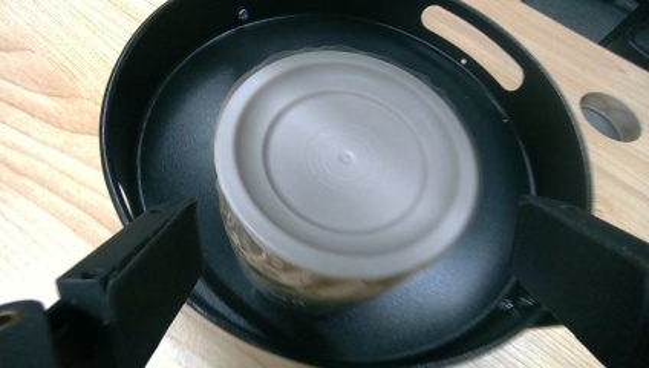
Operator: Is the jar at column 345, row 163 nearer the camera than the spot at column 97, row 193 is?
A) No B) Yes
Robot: B
